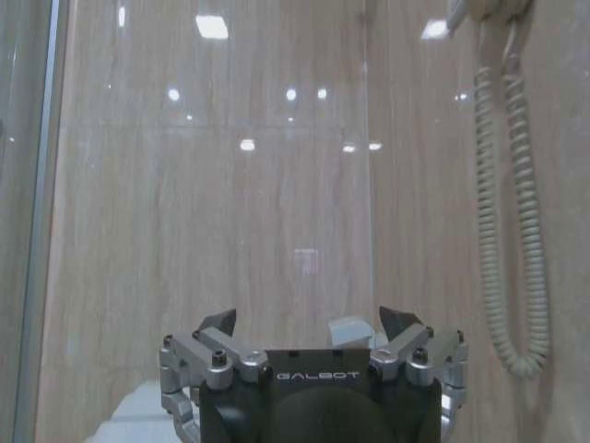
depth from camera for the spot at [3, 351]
87.7 centimeters

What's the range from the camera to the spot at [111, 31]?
103.0 centimeters

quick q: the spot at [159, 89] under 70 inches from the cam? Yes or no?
yes

